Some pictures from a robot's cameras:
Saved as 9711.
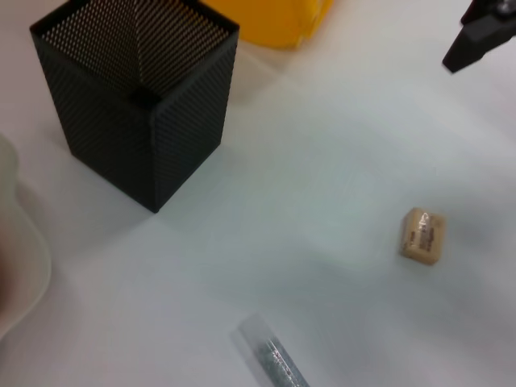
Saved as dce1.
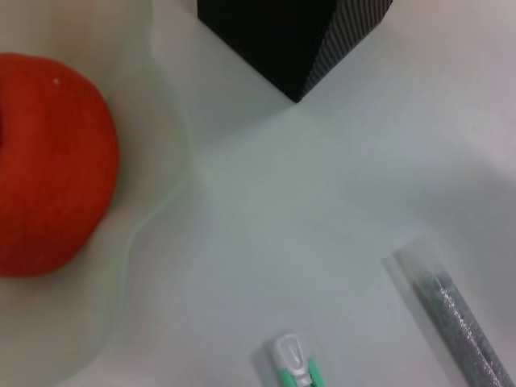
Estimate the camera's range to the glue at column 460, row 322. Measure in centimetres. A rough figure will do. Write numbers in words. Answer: Twenty-two centimetres
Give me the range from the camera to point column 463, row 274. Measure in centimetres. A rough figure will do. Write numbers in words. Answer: Twenty-three centimetres
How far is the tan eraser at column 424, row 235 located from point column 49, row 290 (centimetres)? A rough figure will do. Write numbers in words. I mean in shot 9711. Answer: Twenty-three centimetres
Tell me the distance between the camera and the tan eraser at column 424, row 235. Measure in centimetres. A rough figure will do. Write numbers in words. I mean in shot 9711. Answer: Thirty-two centimetres
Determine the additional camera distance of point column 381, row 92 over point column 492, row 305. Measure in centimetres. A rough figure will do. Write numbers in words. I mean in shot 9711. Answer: Seven centimetres
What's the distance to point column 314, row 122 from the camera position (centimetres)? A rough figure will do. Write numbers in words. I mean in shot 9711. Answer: Thirty-six centimetres
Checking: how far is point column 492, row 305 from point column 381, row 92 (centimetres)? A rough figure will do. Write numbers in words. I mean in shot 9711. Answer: Seventeen centimetres
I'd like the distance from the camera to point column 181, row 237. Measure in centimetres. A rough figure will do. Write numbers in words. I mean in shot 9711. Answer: Thirty centimetres
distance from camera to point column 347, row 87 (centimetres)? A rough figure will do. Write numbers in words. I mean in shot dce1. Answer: Twenty-five centimetres
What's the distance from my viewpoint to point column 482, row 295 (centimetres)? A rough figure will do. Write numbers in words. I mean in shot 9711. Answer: Thirty-one centimetres
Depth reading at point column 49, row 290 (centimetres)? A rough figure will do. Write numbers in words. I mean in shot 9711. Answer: Twenty-eight centimetres
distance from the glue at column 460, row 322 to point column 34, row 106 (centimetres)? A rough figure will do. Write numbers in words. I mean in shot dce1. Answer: Nineteen centimetres
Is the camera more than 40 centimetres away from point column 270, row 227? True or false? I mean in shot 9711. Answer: False
